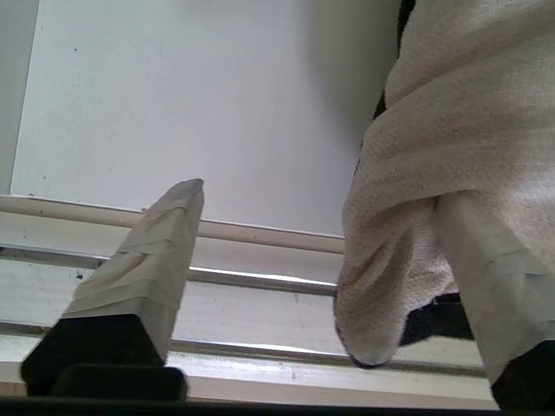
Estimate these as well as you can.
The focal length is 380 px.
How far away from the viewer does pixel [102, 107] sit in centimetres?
20.0 cm
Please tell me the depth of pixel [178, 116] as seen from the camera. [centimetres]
20.3 cm
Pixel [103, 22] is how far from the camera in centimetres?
19.4 cm
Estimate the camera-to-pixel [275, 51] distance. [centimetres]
20.2 cm
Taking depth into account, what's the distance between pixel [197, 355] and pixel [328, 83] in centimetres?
17.3 cm
